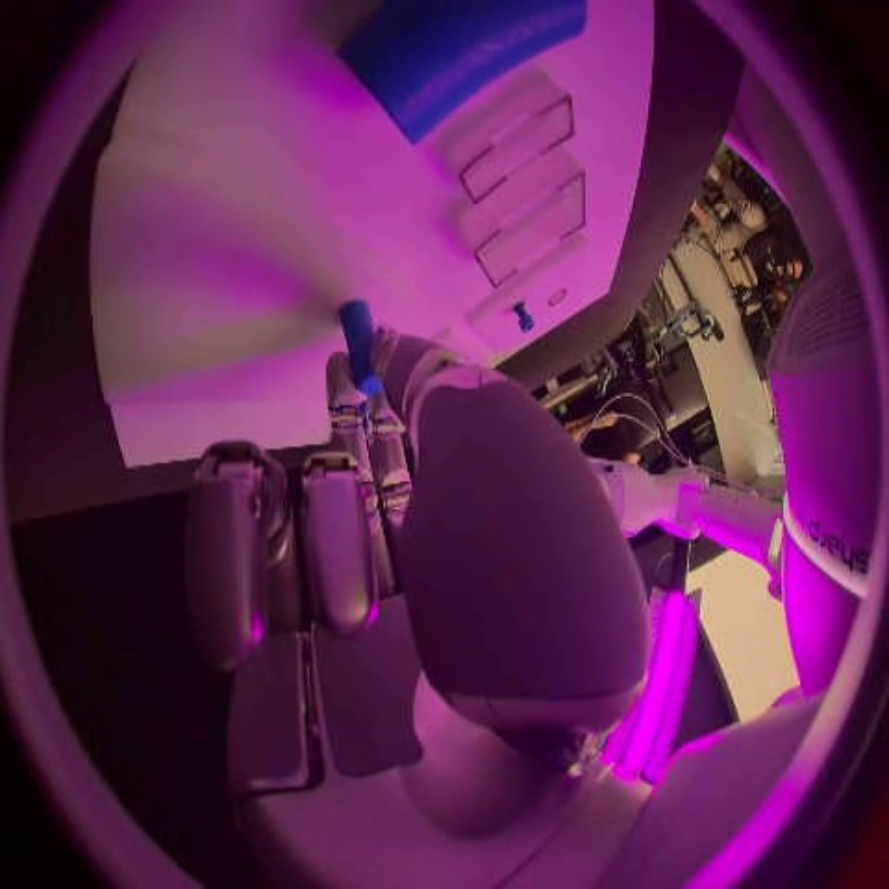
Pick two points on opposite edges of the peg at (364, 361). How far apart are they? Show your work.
Physical size ≈ 4.6 cm
Opposite edges: (352, 301), (372, 397)
Apparent size = sqrt((372 - 352)^2 + (397 - 301)^2) = 98 px
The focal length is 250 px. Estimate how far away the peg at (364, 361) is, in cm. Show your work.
Distance from the camera = focal length * physical size / apparent size = 250 * 4.6 / 98 = 11.7 cm
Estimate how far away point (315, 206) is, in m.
0.076
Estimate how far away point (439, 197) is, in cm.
9.7
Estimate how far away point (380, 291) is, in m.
0.138
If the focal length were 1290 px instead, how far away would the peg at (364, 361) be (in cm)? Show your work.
Distance from the camera = focal length * physical size / apparent size = 1290 * 4.6 / 98 = 60.6 cm
